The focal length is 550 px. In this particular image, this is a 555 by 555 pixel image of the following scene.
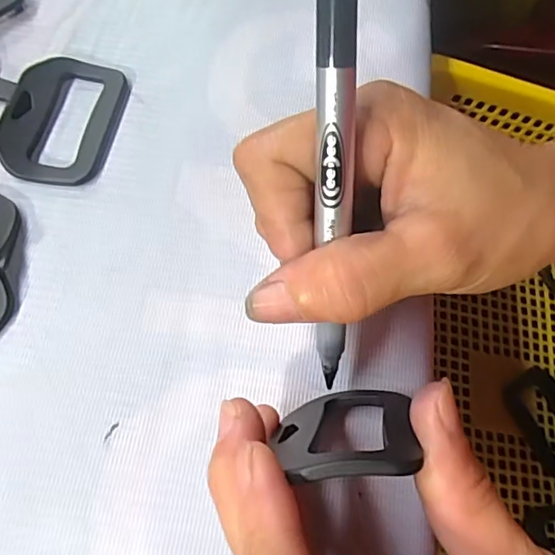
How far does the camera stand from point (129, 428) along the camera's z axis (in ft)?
0.612

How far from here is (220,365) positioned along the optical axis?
19.5cm

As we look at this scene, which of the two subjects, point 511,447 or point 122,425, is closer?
point 122,425

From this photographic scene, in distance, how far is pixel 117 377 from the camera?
0.193 metres

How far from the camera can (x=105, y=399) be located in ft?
0.623

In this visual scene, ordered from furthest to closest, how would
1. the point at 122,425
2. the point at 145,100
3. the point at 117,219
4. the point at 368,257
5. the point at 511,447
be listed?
the point at 511,447, the point at 145,100, the point at 117,219, the point at 122,425, the point at 368,257

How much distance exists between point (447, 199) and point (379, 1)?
15.8cm

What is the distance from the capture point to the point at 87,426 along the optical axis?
0.187m

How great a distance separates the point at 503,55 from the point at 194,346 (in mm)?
441

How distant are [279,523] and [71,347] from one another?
109 millimetres

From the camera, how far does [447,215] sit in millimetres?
145

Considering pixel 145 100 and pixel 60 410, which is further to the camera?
pixel 145 100

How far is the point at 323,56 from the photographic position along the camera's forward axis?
130mm

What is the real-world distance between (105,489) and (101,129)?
140mm

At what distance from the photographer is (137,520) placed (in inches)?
6.97

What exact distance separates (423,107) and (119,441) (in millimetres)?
141

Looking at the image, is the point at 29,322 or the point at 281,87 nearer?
the point at 29,322

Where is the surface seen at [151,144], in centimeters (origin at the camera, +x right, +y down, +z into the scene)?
(-5.3, -5.6, 22.9)

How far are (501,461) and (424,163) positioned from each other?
0.249 meters

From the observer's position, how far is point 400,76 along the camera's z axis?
0.251 m

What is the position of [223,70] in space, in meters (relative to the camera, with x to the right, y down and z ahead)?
(-0.024, -0.094, 0.244)

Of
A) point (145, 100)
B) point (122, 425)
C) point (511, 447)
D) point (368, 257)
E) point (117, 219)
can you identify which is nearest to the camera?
point (368, 257)

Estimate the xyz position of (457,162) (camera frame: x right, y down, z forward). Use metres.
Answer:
(0.050, -0.032, 0.148)
